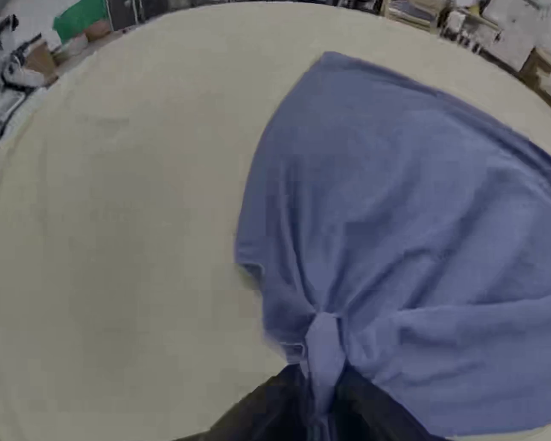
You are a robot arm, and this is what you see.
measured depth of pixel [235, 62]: 12.6 inches
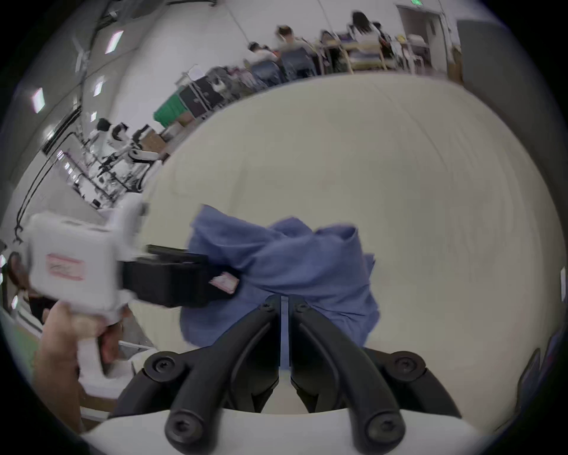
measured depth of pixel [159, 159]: 77.3 inches
